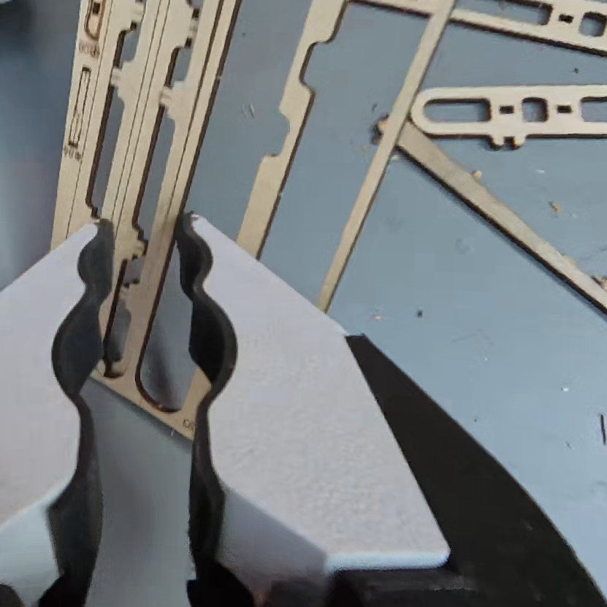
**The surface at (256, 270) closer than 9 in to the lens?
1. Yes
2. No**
1.

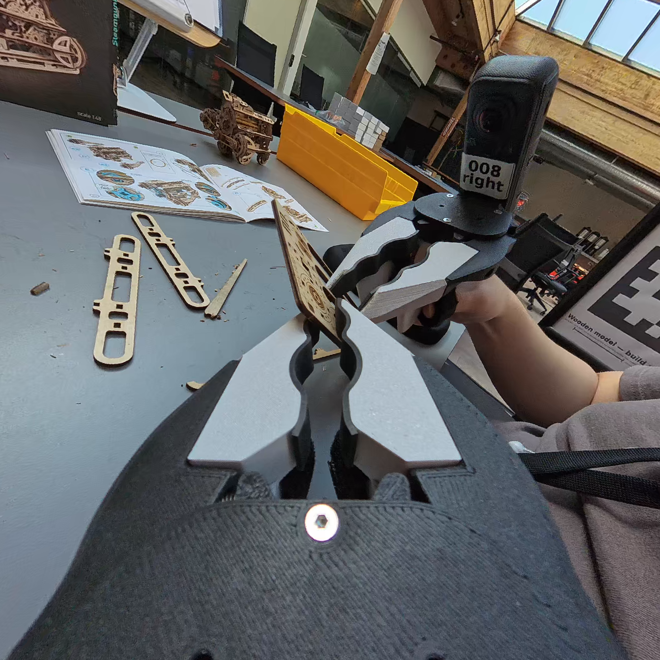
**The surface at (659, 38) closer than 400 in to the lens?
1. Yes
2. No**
1.

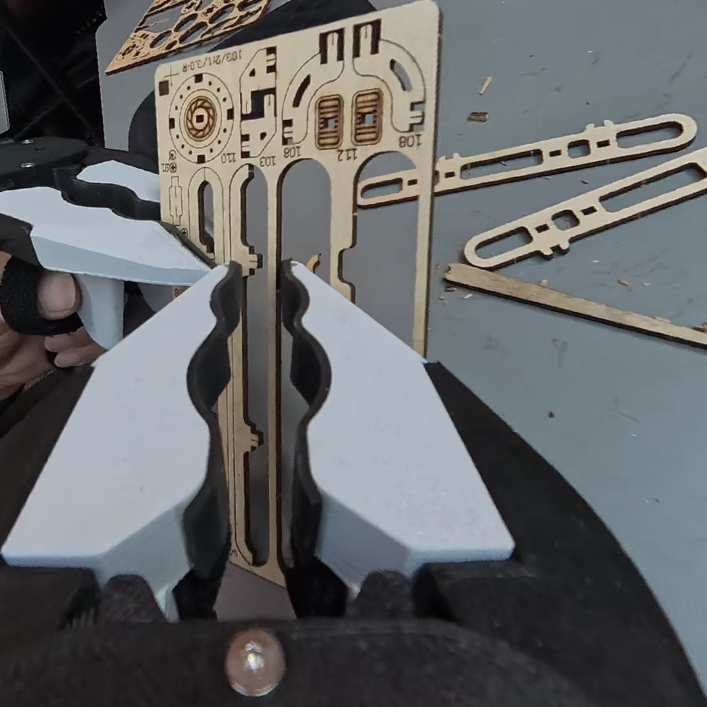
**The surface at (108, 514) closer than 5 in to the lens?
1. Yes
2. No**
1.

